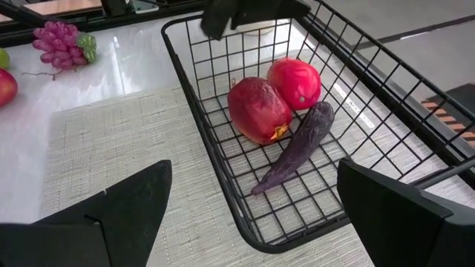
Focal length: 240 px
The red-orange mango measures 2.6 inches across.
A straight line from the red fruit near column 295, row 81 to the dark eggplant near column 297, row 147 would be 3.3 inches long.
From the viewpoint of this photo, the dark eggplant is 11.7 inches away.
